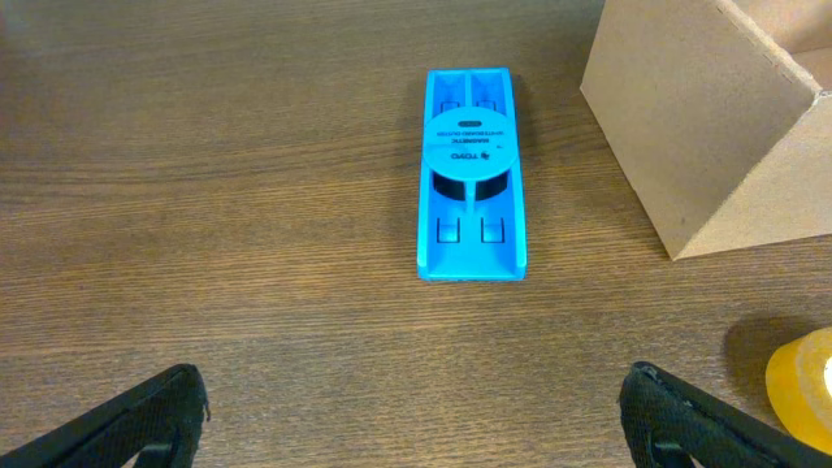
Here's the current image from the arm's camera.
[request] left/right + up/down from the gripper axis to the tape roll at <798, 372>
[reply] Right by 14.8cm and down by 4.7cm
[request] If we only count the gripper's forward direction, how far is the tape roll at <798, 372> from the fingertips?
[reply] 5.2cm
